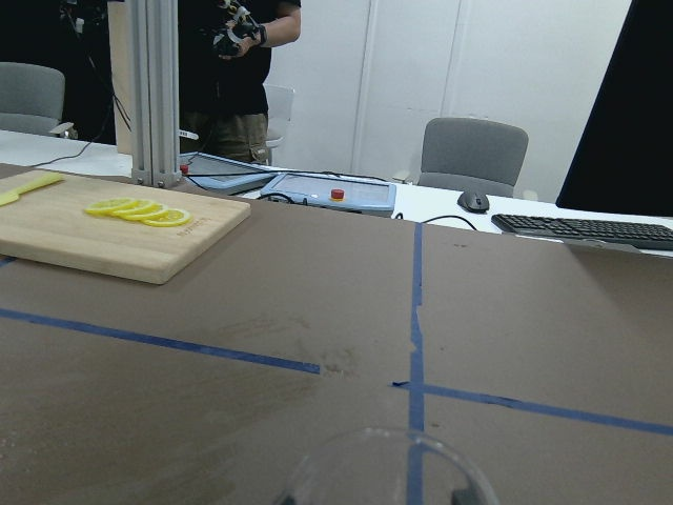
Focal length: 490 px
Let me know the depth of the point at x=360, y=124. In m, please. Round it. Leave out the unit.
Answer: 2.57
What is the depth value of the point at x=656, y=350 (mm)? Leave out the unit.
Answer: 437
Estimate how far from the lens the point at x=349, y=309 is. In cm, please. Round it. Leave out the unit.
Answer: 45
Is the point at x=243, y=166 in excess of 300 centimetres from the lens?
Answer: nope
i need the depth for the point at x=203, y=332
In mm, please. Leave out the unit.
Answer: 389
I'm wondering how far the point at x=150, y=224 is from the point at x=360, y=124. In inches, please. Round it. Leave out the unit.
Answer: 84
